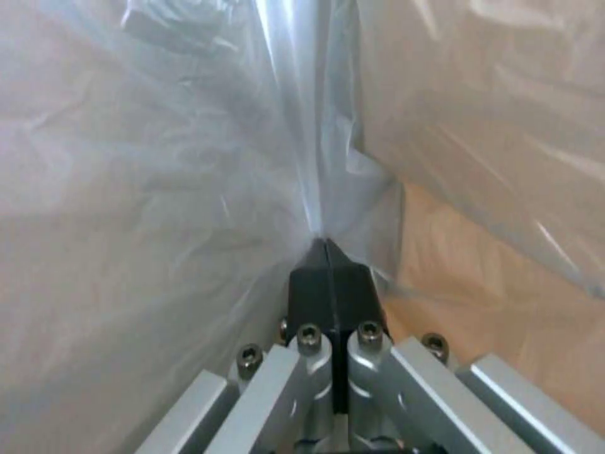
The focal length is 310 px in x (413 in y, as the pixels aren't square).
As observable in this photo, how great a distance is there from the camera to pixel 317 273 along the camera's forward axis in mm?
119
